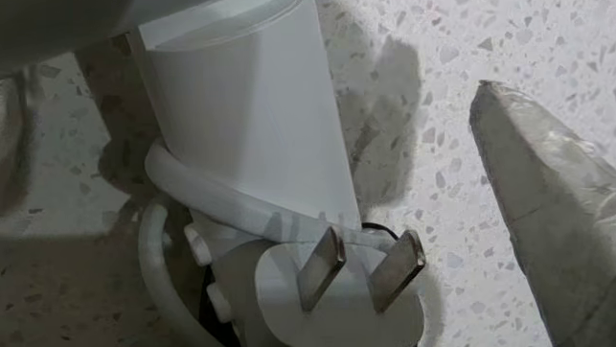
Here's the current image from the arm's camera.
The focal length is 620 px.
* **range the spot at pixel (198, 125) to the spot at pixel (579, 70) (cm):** 13.7
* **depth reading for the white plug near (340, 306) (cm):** 12.3
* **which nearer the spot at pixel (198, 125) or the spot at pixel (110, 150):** spot at pixel (198, 125)
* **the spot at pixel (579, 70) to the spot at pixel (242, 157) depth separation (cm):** 8.6
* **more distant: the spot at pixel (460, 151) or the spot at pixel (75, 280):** spot at pixel (460, 151)
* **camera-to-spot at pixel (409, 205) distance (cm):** 19.6
